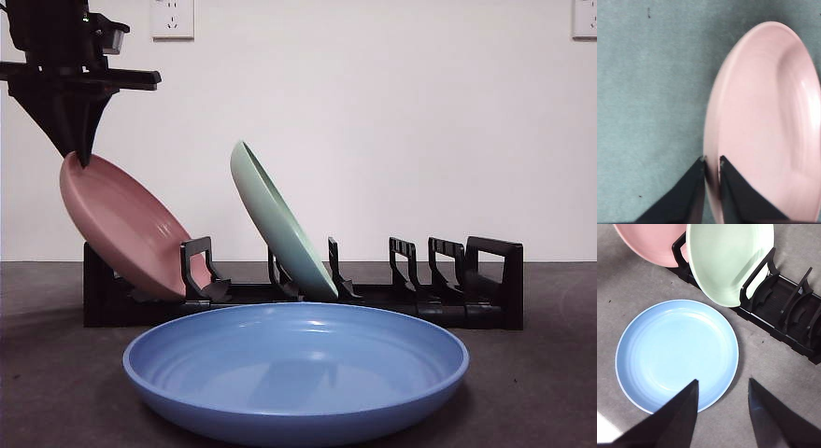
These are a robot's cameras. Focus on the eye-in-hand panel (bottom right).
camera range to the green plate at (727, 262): 37.4 centimeters
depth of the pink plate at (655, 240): 40.2 centimeters
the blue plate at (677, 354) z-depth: 37.6 centimeters
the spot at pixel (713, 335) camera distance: 38.4 centimeters
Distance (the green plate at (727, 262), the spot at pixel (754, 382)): 30.5 centimeters
